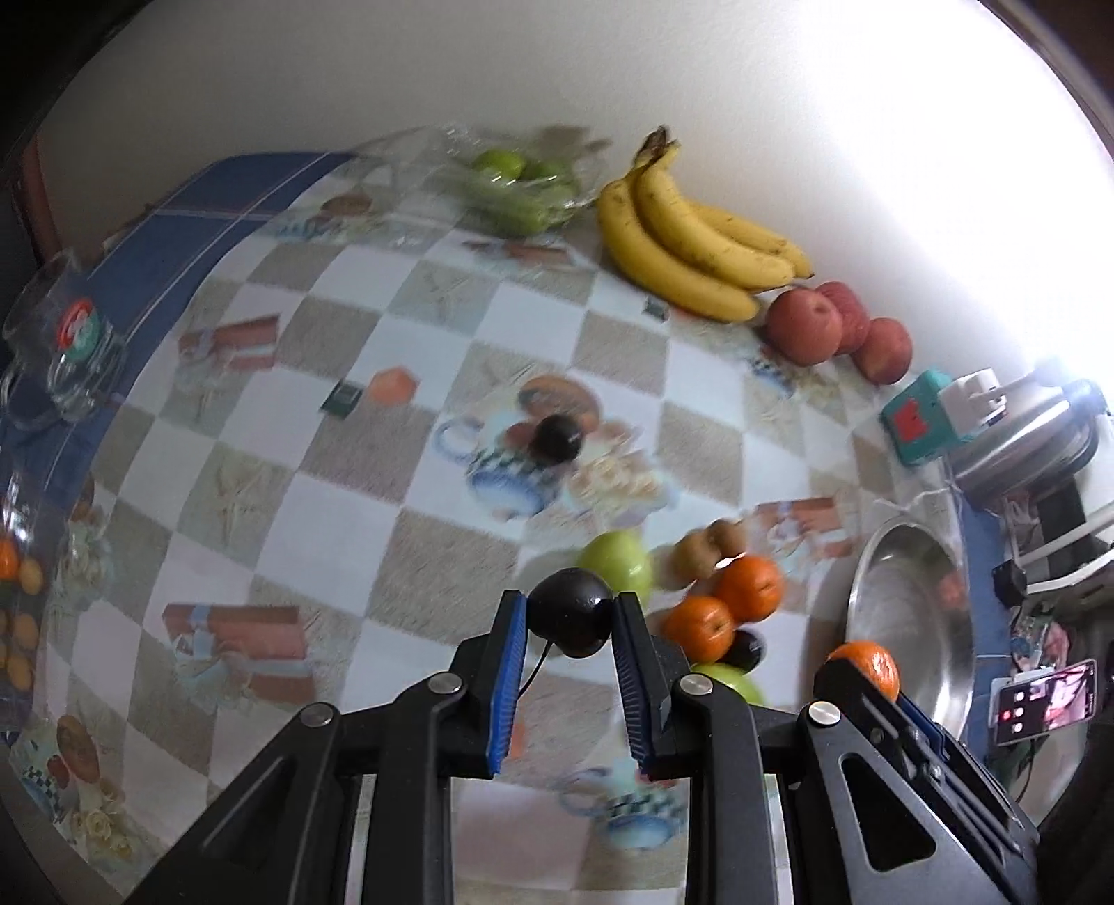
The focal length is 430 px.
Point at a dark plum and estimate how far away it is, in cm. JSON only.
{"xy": [571, 611], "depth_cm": 11.7}
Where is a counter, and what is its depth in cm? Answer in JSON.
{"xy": [390, 389], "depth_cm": 23.7}
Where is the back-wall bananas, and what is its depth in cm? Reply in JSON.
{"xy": [686, 240], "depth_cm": 29.1}
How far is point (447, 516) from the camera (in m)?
0.217
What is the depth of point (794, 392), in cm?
32.9
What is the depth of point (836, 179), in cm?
28.7
